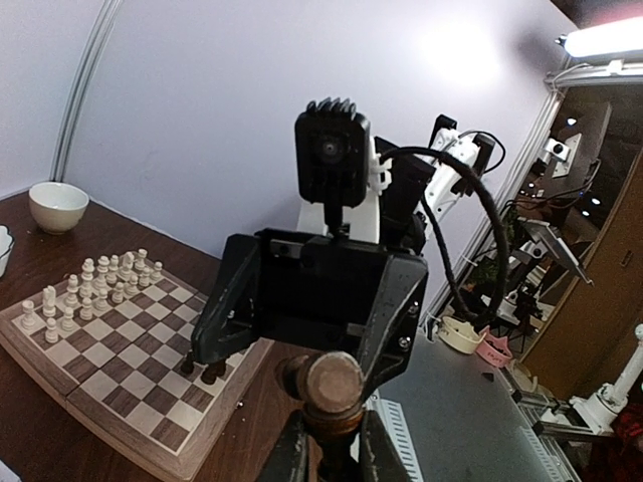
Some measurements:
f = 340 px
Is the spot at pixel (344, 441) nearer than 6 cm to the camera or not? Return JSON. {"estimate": false}
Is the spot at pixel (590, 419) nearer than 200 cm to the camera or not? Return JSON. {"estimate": true}
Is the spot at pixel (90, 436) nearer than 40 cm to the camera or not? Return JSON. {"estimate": true}
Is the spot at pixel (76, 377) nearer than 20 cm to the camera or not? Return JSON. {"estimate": false}
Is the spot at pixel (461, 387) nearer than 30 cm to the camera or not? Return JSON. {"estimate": false}
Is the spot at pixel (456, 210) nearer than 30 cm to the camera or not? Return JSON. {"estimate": false}
